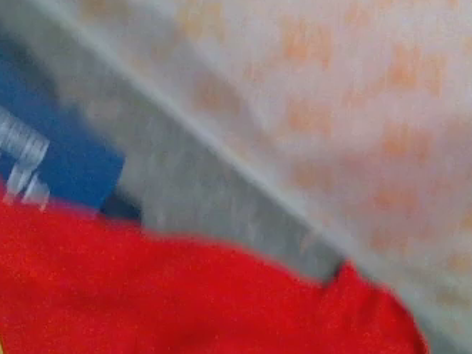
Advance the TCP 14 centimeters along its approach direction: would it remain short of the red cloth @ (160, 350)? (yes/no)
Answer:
yes
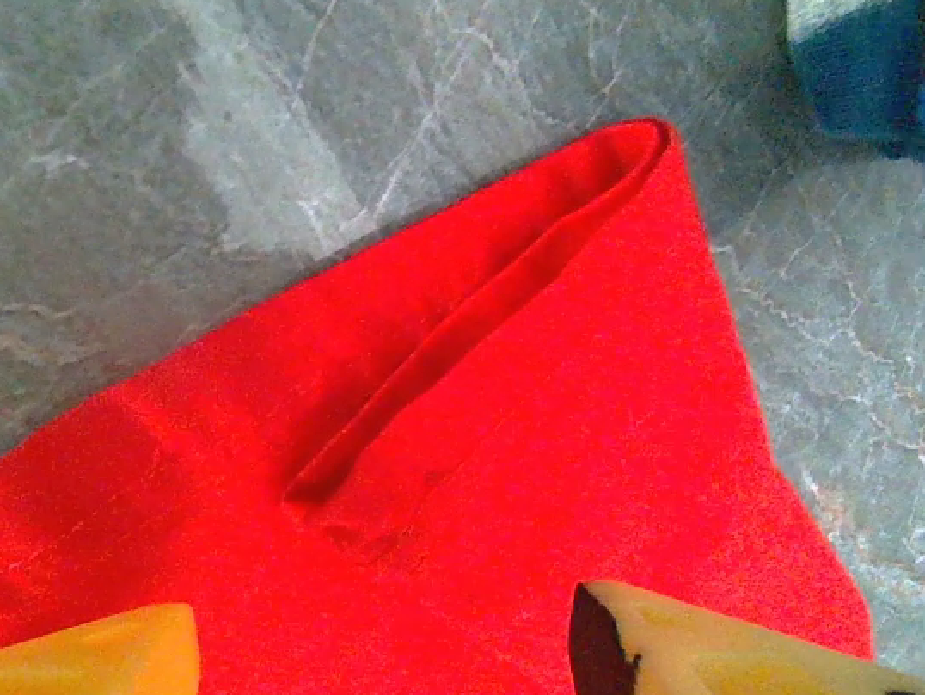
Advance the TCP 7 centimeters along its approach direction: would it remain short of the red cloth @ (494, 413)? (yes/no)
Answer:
no
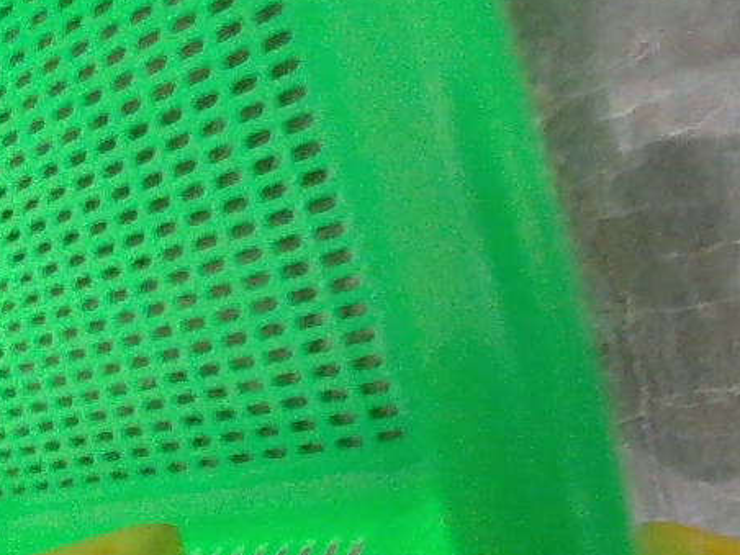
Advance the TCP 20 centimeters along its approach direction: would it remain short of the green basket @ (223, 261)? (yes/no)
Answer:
no
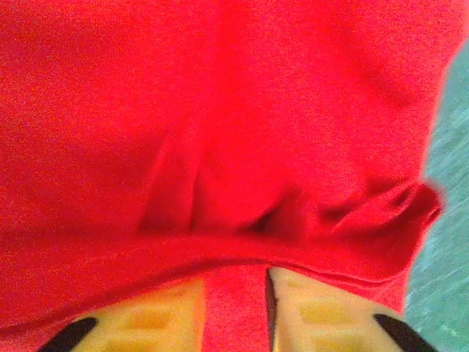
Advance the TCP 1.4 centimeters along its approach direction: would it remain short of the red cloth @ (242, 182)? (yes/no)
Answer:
yes
